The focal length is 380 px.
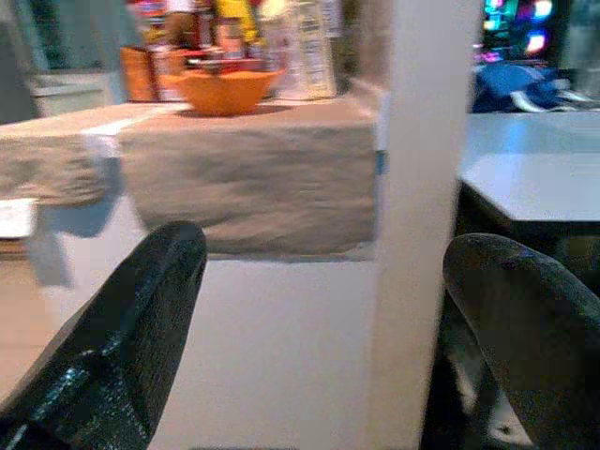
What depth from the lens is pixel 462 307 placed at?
97mm

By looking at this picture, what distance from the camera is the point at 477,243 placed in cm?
9.0

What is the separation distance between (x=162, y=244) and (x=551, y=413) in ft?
0.27

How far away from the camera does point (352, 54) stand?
0.84 metres

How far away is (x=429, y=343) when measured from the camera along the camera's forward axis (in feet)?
1.90

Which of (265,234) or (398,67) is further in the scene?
(265,234)

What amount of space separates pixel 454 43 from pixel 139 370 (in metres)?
0.46

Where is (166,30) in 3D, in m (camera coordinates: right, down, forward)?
(-0.298, -0.423, 0.837)

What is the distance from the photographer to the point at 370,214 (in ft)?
1.62

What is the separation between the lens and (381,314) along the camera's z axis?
563 millimetres

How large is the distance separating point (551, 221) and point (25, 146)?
0.61 metres

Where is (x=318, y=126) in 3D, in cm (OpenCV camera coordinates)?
(2.1, -11.4, 45.6)

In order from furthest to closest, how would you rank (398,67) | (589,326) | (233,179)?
1. (233,179)
2. (398,67)
3. (589,326)

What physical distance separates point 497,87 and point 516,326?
115.2cm

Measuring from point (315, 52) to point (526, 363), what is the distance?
75.9 centimetres

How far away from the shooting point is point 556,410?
67 mm

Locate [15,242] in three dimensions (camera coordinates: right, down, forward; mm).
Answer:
(-421, 32, 556)

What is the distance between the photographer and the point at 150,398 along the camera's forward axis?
0.221ft

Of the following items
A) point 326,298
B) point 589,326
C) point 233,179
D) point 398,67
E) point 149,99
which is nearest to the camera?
point 589,326

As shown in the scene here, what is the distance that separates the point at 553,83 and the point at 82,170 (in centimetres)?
120.5

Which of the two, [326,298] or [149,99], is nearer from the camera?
[326,298]

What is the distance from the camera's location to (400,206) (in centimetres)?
49.1

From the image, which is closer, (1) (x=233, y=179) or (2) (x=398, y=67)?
(2) (x=398, y=67)
